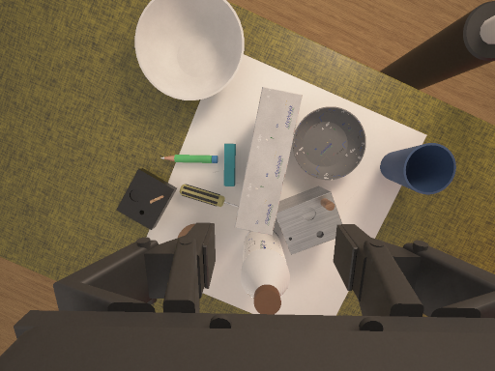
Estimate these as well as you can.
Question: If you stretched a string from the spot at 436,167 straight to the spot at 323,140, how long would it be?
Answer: Approximately 17 centimeters.

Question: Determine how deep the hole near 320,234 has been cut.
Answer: Approximately 1 centimeter.

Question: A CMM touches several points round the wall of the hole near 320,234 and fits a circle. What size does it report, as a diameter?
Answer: Approximately 1 centimeter.

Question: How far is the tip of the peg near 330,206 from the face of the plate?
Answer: Approximately 3 centimeters.

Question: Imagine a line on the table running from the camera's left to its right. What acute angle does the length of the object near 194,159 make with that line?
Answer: Approximately 1°.

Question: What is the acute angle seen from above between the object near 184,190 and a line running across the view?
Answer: Approximately 17°.

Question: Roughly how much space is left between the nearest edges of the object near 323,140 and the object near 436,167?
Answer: Approximately 4 centimeters.

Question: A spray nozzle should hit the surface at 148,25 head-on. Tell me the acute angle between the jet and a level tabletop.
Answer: Approximately 23°.

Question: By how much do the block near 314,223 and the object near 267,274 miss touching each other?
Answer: Approximately 1 centimeter.

